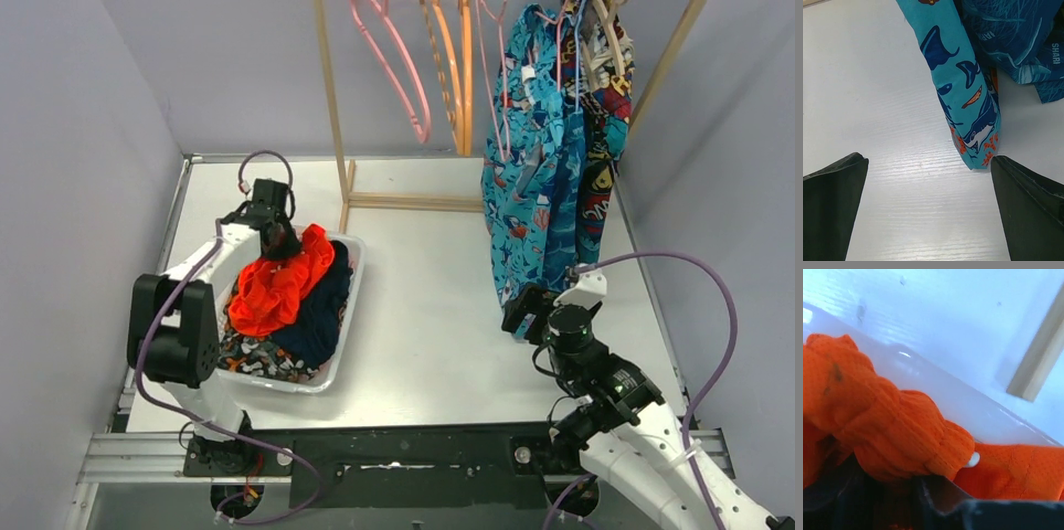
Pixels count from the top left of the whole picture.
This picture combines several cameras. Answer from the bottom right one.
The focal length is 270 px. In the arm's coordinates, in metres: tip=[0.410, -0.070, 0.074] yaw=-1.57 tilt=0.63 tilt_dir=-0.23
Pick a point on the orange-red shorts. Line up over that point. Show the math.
Orange-red shorts: at (883, 422)
Spot straight below the gripper: (893, 448)
Gap right in the picture ≈ -0.009 m
Gap up in the picture ≈ 0.030 m
Picture right, in the arm's axes = (cos(yaw), sin(yaw)) = (cos(-1.57), sin(-1.57)) = (0.001, -1.000)
Picture up, in the arm's axes = (-sin(yaw), cos(yaw)) = (1.000, 0.001)
Move = gap right * picture right + gap up * picture up = -0.009 * (0.001, -1.000) + 0.030 * (1.000, 0.001) = (0.030, 0.009) m
New position = tip + move = (0.410, -0.070) + (0.030, 0.009) = (0.440, -0.061) m
Length of the move = sqrt(0.030^2 + 0.009^2) = 0.031 m
Lined up before moving (within 0.02 m)? 0.031 >= 0.02, so no
